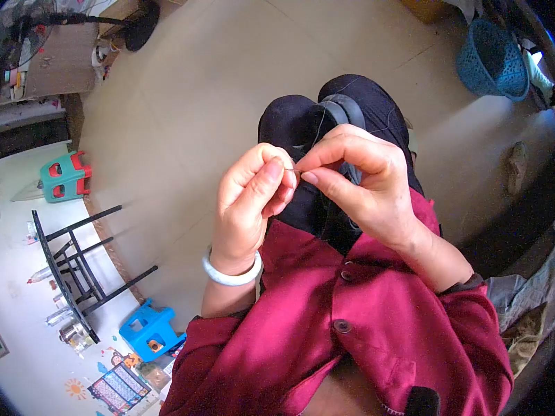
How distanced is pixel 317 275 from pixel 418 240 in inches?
5.91

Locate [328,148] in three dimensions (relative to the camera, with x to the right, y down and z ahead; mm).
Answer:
(37, -43, 147)

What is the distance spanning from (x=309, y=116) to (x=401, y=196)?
0.526ft

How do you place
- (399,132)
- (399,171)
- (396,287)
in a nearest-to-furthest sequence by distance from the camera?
1. (399,171)
2. (396,287)
3. (399,132)

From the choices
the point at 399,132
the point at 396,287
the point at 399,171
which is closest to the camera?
the point at 399,171

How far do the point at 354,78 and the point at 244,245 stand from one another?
0.946 ft

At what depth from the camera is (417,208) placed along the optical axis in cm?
27.4

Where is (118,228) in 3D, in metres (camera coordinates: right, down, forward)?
(-1.363, 0.199, 1.456)

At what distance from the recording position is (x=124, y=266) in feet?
5.18

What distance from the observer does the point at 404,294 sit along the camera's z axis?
0.641 feet

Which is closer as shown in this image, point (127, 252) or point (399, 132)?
point (399, 132)

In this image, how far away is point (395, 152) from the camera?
136 mm

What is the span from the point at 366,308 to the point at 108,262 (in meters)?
2.25

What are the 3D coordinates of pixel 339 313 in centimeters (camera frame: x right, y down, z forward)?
(6.7, 11.4, 20.3)

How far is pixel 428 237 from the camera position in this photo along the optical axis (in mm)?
173

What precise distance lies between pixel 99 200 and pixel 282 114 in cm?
200.4

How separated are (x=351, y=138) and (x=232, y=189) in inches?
4.05

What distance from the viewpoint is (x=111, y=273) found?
5.134ft

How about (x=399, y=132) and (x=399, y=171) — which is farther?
(x=399, y=132)

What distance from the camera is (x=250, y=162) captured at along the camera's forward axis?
17.0cm

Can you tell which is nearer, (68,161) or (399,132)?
(399,132)

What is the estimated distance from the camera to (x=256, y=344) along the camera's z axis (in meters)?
0.19

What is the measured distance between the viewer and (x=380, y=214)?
0.15 metres
